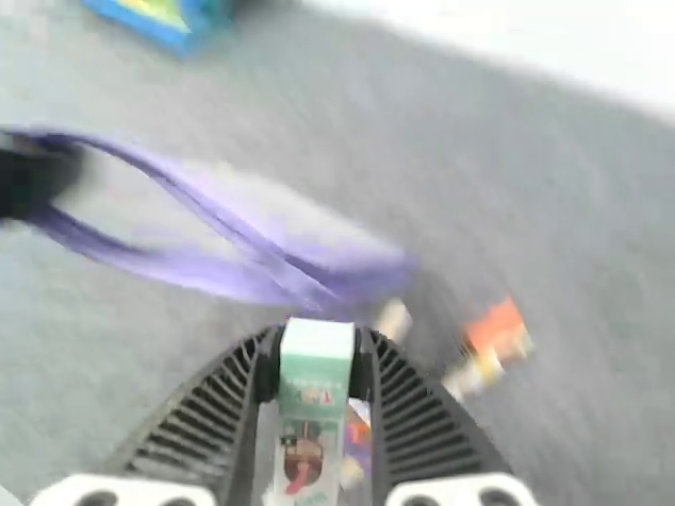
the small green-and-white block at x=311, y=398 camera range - 120 millimeters
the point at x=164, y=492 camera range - 71 millimeters
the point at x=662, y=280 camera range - 332 millimeters
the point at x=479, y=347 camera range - 306 millimeters
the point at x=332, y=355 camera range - 116 millimeters
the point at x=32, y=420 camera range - 305 millimeters
